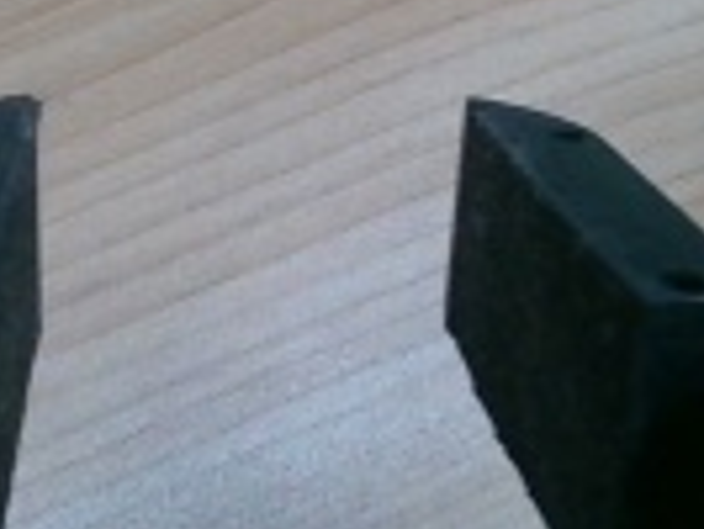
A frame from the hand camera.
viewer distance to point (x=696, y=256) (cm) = 8.1
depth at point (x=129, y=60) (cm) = 18.2
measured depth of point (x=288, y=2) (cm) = 19.3
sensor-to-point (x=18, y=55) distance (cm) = 18.1
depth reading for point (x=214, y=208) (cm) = 16.6
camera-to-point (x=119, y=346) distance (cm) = 15.2
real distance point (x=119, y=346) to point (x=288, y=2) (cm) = 7.2
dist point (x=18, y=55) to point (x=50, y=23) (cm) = 0.9
